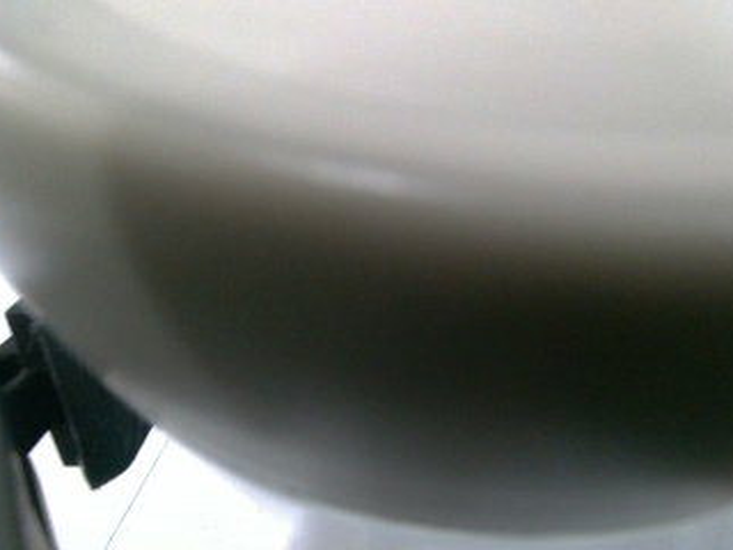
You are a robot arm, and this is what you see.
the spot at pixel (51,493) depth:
0.161 meters
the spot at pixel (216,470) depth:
0.163 meters
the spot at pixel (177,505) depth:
0.158 meters
